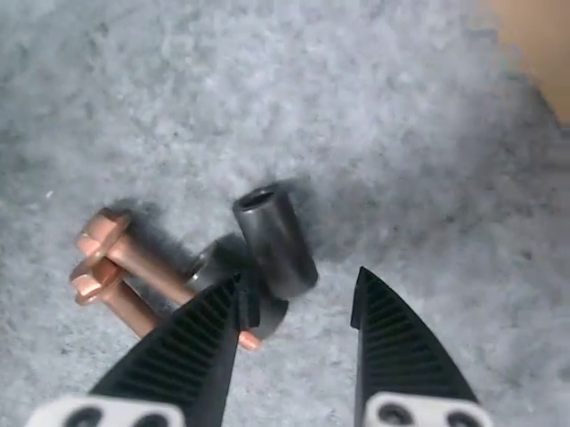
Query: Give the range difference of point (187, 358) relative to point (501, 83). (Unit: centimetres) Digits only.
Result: -2.6
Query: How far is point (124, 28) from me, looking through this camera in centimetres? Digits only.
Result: 11.1
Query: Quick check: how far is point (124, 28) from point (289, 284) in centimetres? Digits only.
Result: 8.9
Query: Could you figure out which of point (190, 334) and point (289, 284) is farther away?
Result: point (289, 284)
